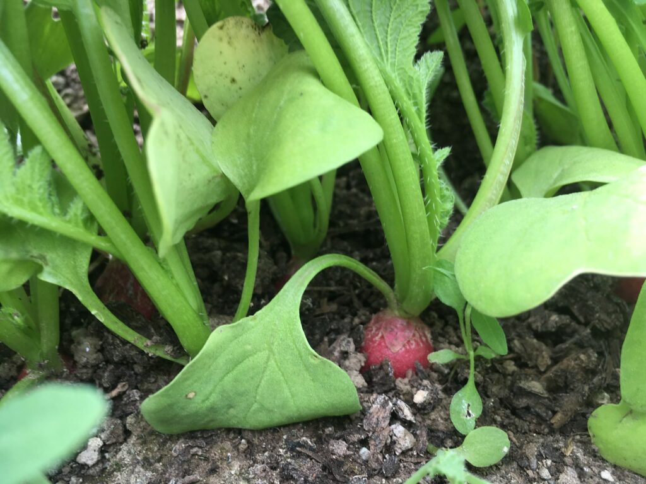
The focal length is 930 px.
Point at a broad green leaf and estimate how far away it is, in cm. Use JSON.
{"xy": [170, 142], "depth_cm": 23.7}
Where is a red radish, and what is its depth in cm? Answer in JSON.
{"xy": [396, 342], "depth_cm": 31.2}
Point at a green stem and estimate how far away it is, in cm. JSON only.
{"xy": [98, 118], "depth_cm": 31.6}
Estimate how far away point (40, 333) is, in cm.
30.3
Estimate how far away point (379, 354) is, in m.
0.312
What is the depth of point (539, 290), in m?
0.236
